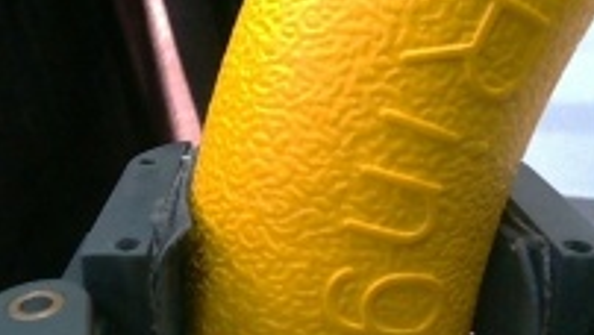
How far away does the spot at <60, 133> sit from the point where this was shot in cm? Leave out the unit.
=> 134.5
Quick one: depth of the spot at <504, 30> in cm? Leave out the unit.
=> 6.5
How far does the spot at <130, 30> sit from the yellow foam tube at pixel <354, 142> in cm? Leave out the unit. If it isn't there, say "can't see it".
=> 150.0
